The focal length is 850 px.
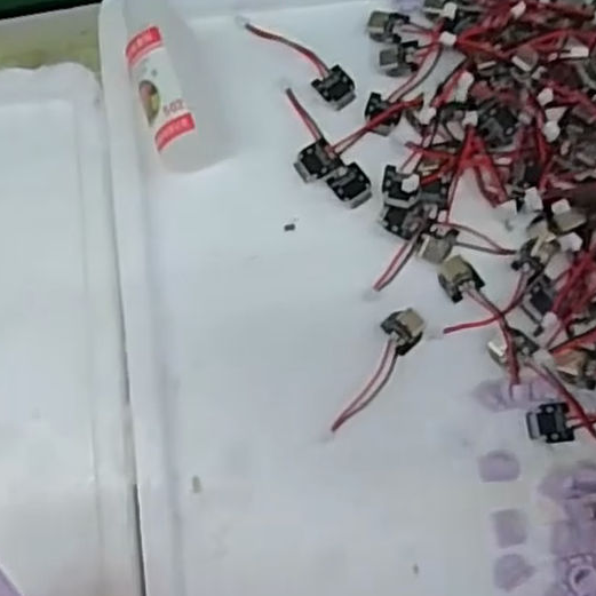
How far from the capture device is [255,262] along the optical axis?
0.935 ft

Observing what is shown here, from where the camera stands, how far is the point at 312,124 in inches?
11.74

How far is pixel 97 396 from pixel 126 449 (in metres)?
0.019

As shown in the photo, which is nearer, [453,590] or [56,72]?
[453,590]

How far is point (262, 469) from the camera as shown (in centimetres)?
26.8

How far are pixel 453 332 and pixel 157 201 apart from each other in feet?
0.353

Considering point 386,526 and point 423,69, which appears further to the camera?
point 423,69

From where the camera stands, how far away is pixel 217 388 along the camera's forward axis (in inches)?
10.75

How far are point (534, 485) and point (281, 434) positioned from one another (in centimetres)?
8.2

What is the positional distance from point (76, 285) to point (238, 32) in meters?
0.107

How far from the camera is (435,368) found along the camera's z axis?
27.9cm

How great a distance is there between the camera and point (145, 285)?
0.909ft

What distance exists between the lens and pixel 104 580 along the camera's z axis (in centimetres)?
25.0

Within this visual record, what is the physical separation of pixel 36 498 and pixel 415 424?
0.404 feet

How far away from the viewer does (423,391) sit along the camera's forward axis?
27.7cm

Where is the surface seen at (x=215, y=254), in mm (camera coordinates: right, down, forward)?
(-28, -14, 284)

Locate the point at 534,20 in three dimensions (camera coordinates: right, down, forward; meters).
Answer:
(0.082, -0.097, 0.307)

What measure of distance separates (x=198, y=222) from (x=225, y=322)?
0.036 meters

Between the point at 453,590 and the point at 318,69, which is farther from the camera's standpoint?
the point at 318,69

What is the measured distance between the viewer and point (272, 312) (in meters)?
0.281

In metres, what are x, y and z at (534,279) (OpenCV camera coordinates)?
(0.078, -0.006, 0.285)
